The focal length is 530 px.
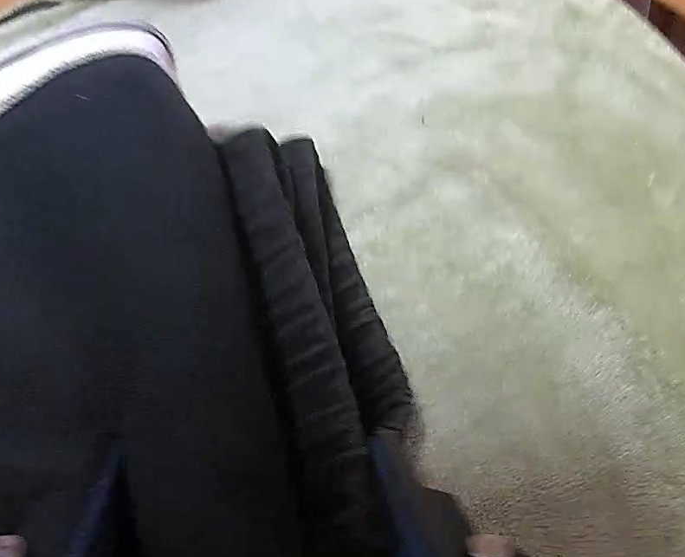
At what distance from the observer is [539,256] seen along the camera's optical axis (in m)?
0.180

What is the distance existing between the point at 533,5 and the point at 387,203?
178mm

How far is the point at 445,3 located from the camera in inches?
11.81

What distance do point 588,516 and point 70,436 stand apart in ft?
0.443

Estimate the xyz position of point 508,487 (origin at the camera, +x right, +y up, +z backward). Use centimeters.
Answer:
(4.8, -5.6, -13.6)

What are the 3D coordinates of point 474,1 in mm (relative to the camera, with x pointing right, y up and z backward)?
(88, 169, -292)

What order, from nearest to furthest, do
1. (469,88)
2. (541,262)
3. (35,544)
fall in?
(35,544) < (541,262) < (469,88)

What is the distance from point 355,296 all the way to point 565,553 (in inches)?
3.95

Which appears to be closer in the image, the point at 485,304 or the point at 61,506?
the point at 61,506

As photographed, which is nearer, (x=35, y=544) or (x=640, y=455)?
(x=35, y=544)

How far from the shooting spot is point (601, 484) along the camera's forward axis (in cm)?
13.1

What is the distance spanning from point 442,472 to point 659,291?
98 mm

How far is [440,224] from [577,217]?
0.175 feet

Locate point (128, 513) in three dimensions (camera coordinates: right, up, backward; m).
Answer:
(-0.041, -0.046, -0.091)

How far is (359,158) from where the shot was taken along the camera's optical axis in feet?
0.753

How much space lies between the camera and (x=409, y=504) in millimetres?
90

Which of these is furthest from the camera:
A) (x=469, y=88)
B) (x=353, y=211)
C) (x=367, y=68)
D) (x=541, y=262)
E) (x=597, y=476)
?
(x=367, y=68)

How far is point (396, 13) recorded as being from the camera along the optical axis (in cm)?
30.7

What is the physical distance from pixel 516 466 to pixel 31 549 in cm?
12.3

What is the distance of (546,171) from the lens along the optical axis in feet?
0.667

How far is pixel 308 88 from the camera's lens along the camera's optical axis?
27.5cm

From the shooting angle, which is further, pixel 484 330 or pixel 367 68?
pixel 367 68

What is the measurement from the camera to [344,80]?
10.71 inches
